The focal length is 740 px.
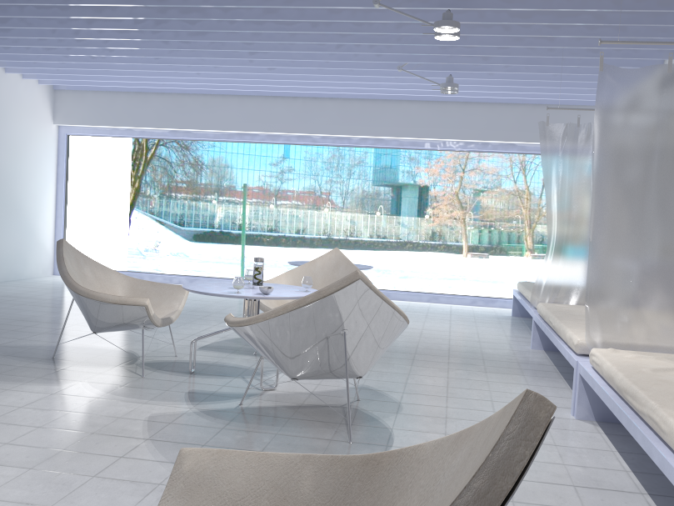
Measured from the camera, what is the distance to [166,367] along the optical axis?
180 inches

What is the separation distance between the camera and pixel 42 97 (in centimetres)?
944

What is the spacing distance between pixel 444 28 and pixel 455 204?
6.02 m

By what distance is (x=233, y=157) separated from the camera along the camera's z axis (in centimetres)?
1118

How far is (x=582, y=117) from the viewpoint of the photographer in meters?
8.67

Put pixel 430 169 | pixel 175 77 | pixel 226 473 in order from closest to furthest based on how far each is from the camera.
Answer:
1. pixel 226 473
2. pixel 175 77
3. pixel 430 169

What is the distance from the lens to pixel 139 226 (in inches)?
451

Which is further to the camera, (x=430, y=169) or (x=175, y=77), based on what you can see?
(x=430, y=169)

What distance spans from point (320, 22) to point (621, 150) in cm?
294

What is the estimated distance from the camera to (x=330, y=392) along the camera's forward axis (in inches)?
164

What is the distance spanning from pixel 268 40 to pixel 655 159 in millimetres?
3612

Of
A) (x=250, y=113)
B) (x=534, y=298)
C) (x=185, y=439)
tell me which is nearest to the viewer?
(x=185, y=439)

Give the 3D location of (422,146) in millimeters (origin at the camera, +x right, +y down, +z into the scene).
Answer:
(1055, -1312, 9112)

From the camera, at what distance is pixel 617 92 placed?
383 centimetres

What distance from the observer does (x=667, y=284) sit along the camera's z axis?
12.5 feet

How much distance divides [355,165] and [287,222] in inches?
52.2

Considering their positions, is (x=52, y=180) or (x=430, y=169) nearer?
(x=52, y=180)

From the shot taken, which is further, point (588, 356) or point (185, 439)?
point (588, 356)

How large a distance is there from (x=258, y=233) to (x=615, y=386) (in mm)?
8420

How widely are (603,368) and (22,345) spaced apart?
3.73m

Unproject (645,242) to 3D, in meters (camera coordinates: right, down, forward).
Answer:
(1.60, -0.05, 3.86)

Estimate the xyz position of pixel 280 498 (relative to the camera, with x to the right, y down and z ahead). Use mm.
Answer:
(-115, 496, 1491)

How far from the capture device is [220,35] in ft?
21.0
